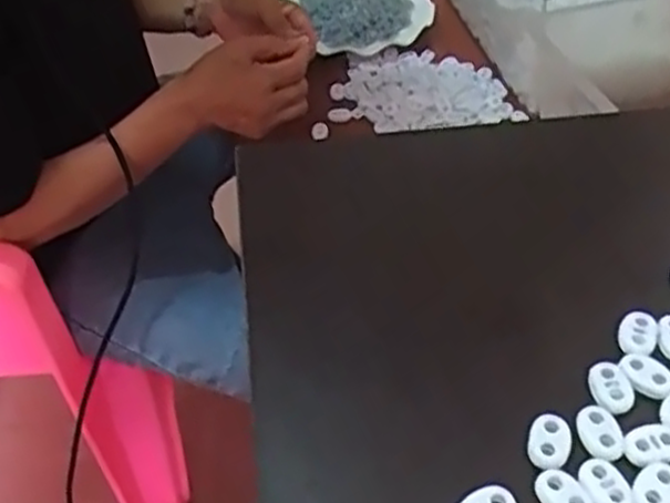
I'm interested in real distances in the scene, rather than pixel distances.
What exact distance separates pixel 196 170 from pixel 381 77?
0.732 ft

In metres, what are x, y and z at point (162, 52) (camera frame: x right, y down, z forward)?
(-0.211, -0.243, 1.019)

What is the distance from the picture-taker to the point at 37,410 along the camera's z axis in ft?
4.183

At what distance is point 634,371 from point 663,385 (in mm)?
12

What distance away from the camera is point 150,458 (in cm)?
103.2

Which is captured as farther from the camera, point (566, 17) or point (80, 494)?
point (80, 494)

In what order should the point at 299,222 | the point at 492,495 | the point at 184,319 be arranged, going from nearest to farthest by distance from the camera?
the point at 492,495, the point at 299,222, the point at 184,319

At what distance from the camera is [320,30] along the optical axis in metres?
0.922

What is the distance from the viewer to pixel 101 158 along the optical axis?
0.767 metres

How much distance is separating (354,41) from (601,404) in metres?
0.673

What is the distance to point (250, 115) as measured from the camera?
0.763 m

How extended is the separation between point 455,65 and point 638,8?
20.4 cm

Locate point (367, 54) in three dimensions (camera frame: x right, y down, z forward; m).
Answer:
(0.035, -0.213, 0.905)

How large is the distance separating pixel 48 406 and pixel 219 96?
722mm

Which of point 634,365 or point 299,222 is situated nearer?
point 634,365

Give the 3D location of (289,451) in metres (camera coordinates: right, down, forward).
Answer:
(-0.017, 0.076, 0.320)

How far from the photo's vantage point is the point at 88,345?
0.861m

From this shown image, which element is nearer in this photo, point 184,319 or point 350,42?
point 184,319

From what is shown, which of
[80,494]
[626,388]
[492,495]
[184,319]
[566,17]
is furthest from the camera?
[80,494]

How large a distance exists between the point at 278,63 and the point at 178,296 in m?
0.258

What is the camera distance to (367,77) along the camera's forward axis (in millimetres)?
890

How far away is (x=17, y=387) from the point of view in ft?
4.122

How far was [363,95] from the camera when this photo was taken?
86.0cm
